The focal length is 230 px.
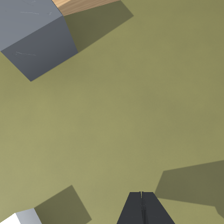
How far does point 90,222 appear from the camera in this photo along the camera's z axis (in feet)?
0.556

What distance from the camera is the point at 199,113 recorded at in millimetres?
188

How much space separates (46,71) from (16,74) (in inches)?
1.09

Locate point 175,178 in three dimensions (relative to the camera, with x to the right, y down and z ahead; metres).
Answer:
(0.050, 0.052, 0.174)

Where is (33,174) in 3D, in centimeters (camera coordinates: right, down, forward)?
(-6.3, 5.0, 18.4)

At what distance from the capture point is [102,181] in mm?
178

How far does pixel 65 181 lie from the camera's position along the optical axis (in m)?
0.180

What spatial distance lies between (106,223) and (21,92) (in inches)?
5.24

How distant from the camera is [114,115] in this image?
0.633 feet

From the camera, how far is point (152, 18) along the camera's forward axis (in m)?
0.219

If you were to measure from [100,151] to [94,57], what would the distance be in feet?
0.286

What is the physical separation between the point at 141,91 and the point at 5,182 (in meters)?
0.135

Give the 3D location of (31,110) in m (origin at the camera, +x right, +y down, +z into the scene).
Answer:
(-0.070, -0.002, 0.200)

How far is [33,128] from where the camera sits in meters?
0.195

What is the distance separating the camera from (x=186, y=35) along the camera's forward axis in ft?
0.691

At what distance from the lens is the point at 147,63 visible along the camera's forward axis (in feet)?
0.673
